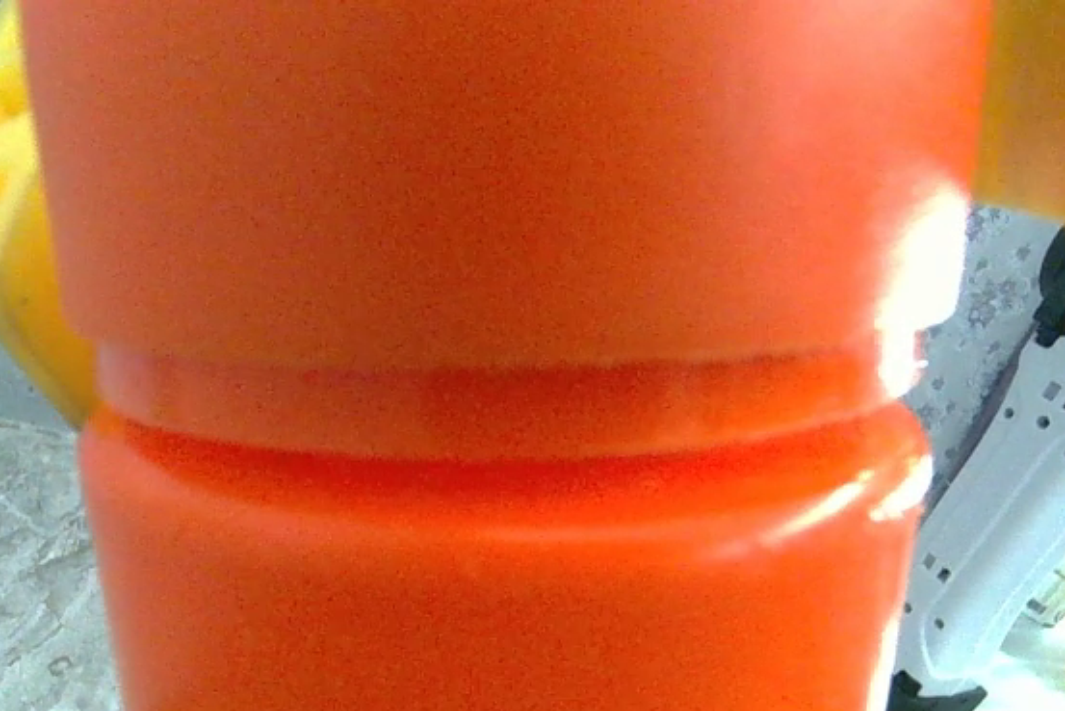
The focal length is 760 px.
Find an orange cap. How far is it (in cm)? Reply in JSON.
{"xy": [322, 184], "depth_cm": 4.1}
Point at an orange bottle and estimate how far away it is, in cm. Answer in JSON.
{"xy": [501, 453], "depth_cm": 4.6}
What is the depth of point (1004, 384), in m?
0.659
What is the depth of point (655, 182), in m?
0.042
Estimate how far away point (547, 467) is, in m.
0.047
